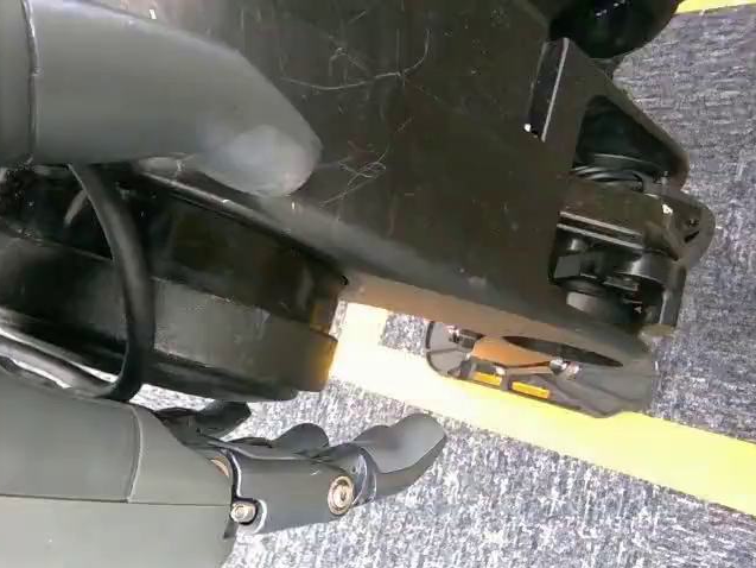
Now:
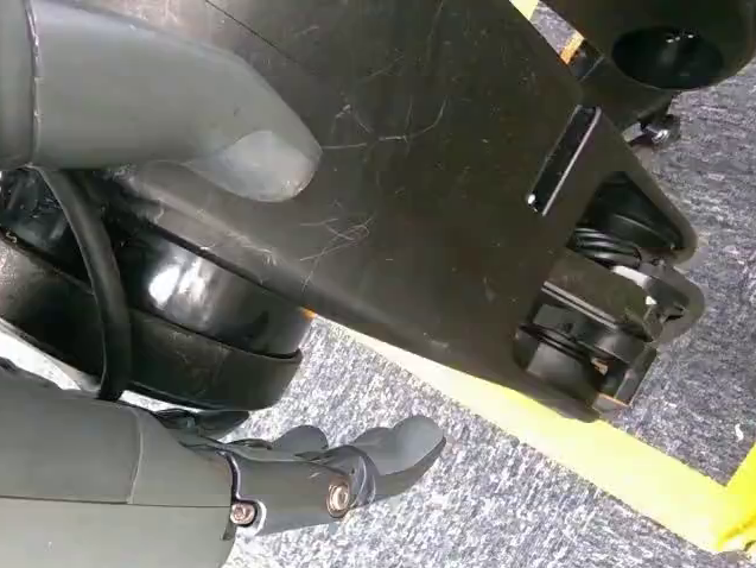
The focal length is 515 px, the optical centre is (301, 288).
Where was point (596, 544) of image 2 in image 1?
[672, 547]
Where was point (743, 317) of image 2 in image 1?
[739, 278]
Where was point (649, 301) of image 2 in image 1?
[666, 209]
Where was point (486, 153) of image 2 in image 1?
[476, 84]
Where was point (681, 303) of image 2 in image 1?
[694, 215]
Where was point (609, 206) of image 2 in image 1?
[597, 142]
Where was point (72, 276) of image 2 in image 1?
[92, 252]
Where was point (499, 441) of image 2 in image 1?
[538, 460]
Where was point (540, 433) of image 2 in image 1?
[578, 441]
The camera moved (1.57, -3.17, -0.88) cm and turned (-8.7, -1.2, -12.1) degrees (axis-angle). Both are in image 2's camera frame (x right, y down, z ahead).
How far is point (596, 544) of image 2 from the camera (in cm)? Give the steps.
Same point in image 1: (672, 547)
Lens distortion: small
Without the rotation = (672, 547) rotated by (8.7, 1.2, 12.1) degrees = (610, 526)
Disparity in y = 526 - 544 = -18 px
Pixels from centre = 526 - 288 = 238 px
Depth = (focal length · move down - pixels from centre · move ahead) / disparity = (515 · (-3.17) - 238 · (-0.88)) / (-18) = (-1632.55 - (-209.44)) / (-18) = -1423.11 / (-18) = 79.1 cm
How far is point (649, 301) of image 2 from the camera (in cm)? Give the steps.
Same point in image 1: (666, 209)
Lens distortion: small
Without the rotation = (666, 209) rotated by (8.7, 1.2, 12.1) degrees = (709, 209)
Disparity in y = 209 - 301 = -92 px
Pixels from centre = 209 - 288 = -79 px
Depth = (focal length · move down - pixels from centre · move ahead) / disparity = (515 · (-3.17) - (-79) · (-0.88)) / (-92) = (-1632.55 - 69.52) / (-92) = -1702.07 / (-92) = 18.5 cm
